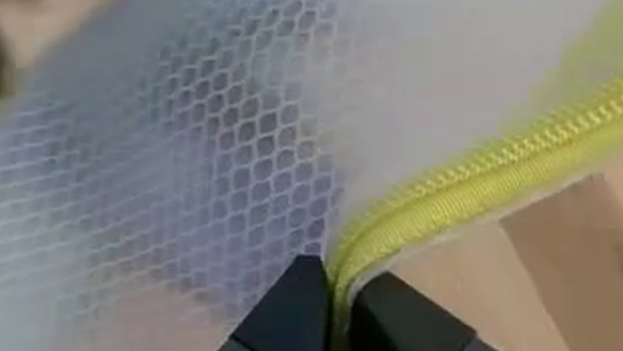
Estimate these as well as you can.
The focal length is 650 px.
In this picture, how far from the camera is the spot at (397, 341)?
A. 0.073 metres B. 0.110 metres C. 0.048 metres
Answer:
A
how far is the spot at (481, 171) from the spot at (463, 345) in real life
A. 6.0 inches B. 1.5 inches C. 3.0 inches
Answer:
B
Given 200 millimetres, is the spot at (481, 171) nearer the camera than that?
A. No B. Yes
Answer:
B
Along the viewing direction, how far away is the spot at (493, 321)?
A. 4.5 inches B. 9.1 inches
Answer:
B
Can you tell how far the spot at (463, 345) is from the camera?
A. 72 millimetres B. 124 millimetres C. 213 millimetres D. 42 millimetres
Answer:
A
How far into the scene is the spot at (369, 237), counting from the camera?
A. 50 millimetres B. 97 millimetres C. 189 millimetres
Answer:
B
